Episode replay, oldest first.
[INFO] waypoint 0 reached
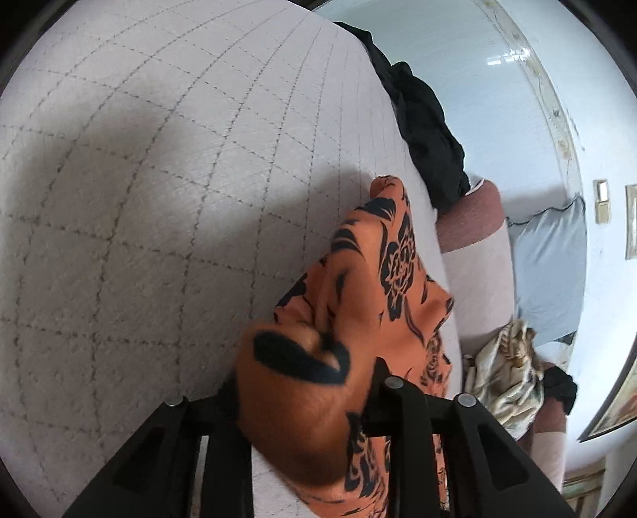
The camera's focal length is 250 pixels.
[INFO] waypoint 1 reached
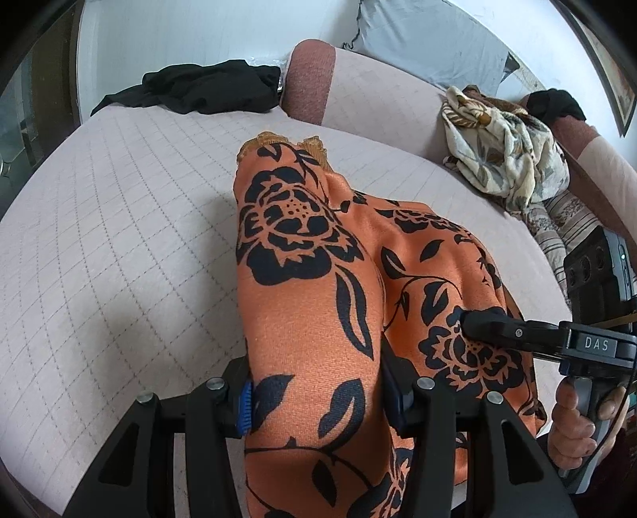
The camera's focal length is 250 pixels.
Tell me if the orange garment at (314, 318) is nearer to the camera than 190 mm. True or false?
True
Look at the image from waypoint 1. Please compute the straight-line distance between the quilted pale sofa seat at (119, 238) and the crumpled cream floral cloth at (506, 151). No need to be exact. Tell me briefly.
Roughly 772 mm.
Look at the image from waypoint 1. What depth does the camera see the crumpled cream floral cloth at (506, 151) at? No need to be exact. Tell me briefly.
Looks like 422 mm.
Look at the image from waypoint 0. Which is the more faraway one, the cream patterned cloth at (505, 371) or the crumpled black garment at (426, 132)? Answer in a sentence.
The cream patterned cloth is deeper.
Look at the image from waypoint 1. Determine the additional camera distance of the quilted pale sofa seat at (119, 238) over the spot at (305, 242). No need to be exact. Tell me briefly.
About 70 mm further away.
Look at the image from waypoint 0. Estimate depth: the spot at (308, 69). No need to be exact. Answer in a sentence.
It's roughly 206 mm from the lens.
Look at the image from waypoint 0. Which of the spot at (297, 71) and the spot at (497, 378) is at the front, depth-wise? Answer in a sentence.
I'd say the spot at (297, 71).
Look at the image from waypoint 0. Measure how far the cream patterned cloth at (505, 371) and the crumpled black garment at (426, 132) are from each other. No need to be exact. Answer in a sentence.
It's about 732 mm.
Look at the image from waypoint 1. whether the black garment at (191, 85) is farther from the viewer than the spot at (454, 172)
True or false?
False
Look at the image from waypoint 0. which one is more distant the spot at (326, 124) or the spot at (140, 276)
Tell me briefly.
The spot at (326, 124), by depth.
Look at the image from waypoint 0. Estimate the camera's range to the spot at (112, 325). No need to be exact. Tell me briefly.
67 mm, roughly.
